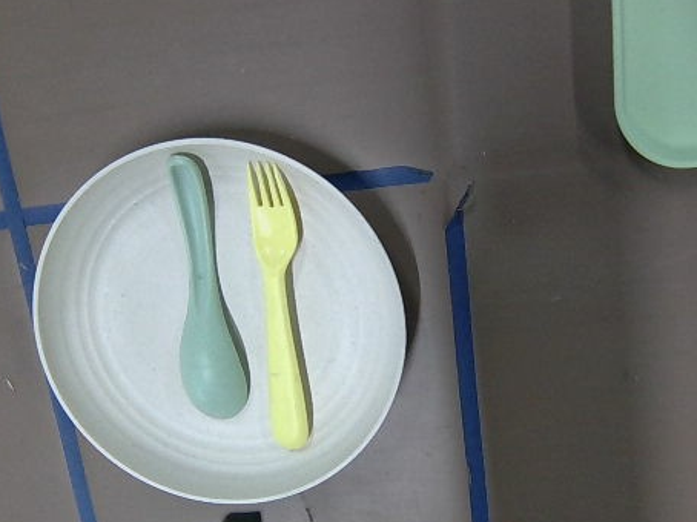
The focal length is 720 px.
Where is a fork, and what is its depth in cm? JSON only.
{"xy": [272, 206], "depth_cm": 37.6}
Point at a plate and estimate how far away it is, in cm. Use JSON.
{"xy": [112, 277], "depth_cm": 39.8}
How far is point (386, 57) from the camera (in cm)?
36.3
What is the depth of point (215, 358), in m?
0.398
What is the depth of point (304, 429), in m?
0.405
